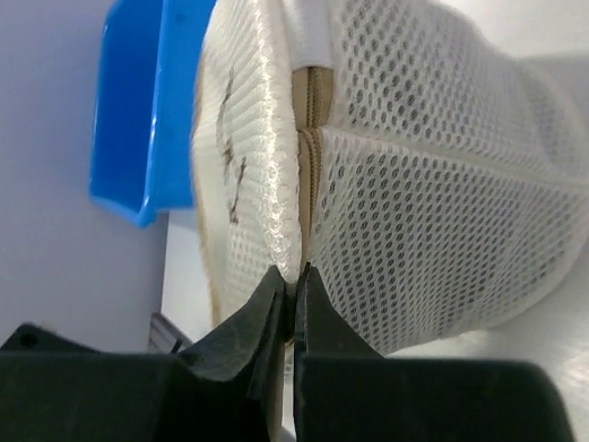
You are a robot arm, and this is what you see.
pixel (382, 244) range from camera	15.0cm
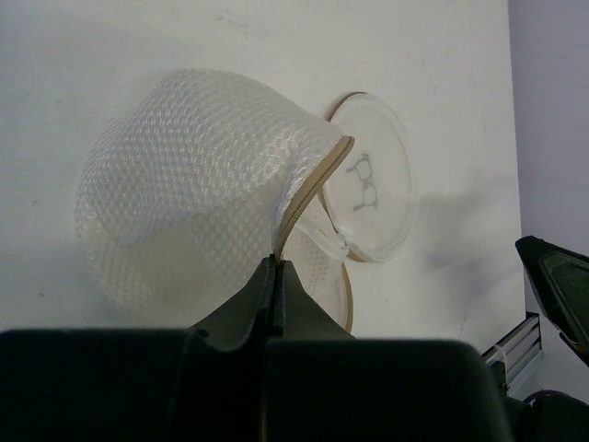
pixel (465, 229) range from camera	49.3cm
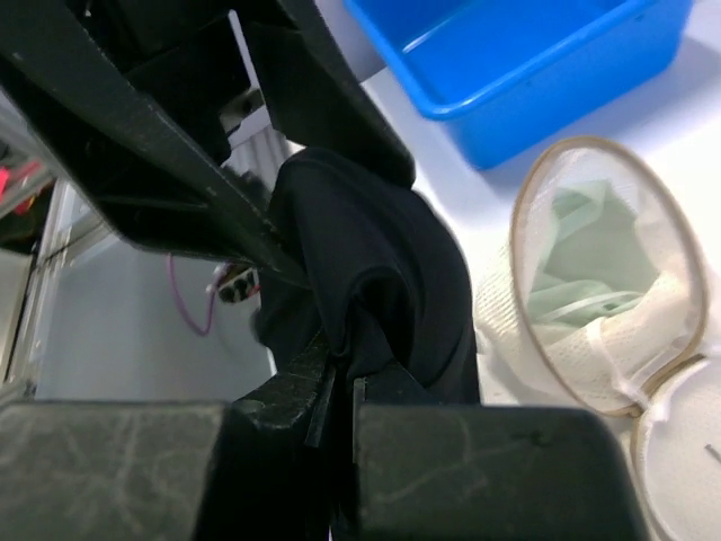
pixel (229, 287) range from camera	59.8cm
